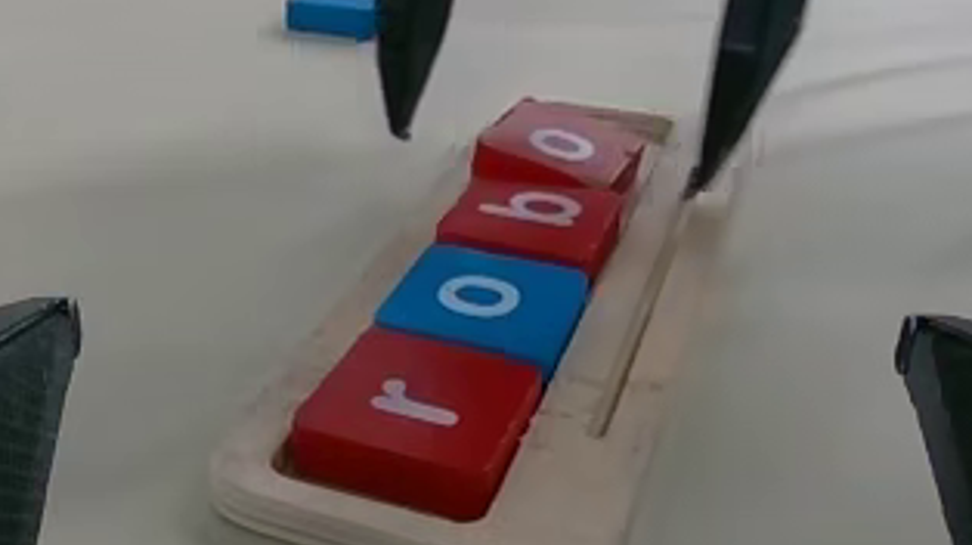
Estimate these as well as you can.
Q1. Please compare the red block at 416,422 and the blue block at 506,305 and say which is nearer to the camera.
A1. The red block is closest.

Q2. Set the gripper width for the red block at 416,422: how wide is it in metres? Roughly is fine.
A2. Best guess: 0.03 m.

